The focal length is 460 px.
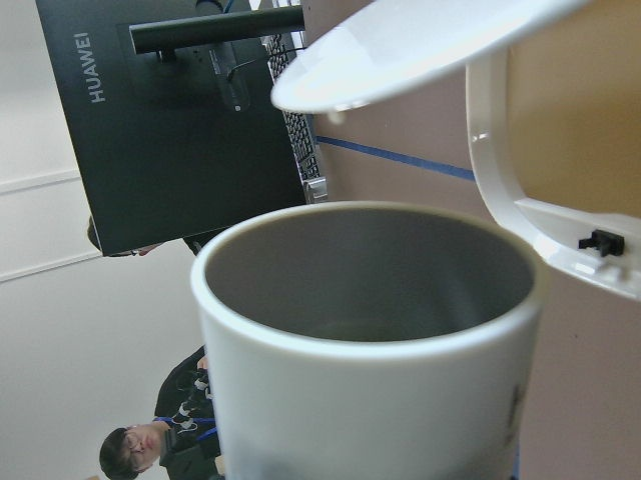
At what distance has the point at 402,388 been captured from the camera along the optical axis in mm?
81

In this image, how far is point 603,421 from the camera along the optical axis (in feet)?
1.171

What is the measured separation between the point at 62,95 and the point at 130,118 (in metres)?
0.093

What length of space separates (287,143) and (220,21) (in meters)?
0.206

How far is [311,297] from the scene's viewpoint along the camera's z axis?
0.148 meters

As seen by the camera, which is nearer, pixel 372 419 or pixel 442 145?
pixel 372 419

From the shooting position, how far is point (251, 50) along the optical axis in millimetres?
768

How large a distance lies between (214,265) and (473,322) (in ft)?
0.247

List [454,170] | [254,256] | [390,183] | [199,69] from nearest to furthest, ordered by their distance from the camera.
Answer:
[254,256] < [454,170] < [390,183] < [199,69]

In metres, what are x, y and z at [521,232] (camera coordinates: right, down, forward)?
(0.084, -0.002, 0.196)

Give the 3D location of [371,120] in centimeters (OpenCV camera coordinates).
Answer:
(6.0, -14.4, 56.3)

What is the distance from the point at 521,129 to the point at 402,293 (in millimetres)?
110

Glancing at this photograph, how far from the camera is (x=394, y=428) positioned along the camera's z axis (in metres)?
0.084

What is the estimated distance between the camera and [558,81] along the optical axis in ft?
0.676

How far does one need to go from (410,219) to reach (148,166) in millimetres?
623

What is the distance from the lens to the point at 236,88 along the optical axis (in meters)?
0.747

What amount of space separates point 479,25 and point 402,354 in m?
0.060

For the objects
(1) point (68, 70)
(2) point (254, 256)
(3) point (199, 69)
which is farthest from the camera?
(3) point (199, 69)

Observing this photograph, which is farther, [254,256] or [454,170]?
[454,170]

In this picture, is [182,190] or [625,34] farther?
[182,190]

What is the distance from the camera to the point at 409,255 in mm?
145

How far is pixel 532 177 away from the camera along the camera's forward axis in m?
0.208

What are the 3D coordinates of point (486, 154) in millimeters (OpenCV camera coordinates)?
(73, -37, 205)
